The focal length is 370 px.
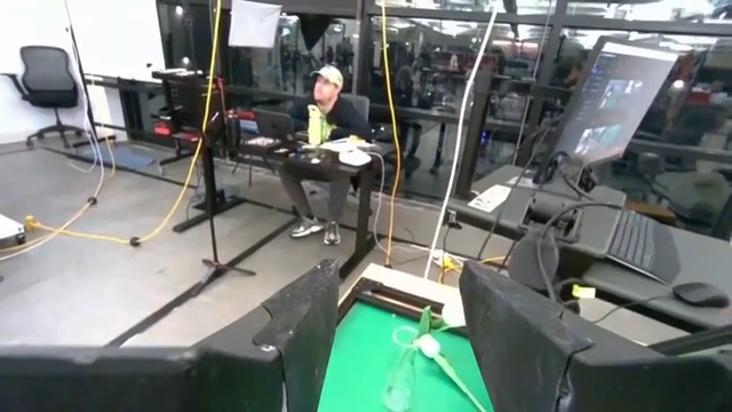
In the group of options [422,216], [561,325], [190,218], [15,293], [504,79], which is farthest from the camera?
[422,216]

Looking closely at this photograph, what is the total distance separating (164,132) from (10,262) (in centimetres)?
118.6

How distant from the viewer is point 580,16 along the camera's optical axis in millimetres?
2792

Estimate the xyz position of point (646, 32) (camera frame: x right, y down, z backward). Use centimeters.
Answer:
(205.4, -131.3, -271.7)

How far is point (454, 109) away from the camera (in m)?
3.407

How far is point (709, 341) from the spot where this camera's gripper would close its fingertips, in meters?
0.766

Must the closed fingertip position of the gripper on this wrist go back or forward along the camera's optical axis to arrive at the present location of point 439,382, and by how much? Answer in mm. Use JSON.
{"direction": "forward", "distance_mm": 575}

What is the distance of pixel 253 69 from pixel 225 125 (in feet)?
5.840

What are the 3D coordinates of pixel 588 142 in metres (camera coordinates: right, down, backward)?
(0.613, -0.188, -1.031)

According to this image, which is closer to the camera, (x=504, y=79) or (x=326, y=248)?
(x=504, y=79)

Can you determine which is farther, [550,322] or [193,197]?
[193,197]

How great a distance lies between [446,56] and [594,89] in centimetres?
259.9

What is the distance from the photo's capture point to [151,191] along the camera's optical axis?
10.825 ft

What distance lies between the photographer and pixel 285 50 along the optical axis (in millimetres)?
3566

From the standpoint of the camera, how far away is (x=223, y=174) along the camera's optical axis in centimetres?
380.5

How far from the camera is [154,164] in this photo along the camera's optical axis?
3795mm

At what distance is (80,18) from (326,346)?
5.018 meters

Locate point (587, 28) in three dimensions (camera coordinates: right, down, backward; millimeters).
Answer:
(1659, -1385, -2796)

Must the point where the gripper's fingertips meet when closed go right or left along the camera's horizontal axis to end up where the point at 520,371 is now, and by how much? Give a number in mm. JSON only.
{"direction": "right", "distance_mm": 20}

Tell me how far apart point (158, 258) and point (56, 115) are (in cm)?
323.1

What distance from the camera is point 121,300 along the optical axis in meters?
2.009

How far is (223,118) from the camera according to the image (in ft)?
7.248

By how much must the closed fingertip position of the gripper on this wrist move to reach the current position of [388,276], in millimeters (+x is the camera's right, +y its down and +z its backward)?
(38, 154, -856)

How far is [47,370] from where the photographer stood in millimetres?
35

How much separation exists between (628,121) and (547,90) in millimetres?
299

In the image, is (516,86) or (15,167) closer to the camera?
(516,86)

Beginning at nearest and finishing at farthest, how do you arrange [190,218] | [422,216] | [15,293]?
[15,293], [190,218], [422,216]
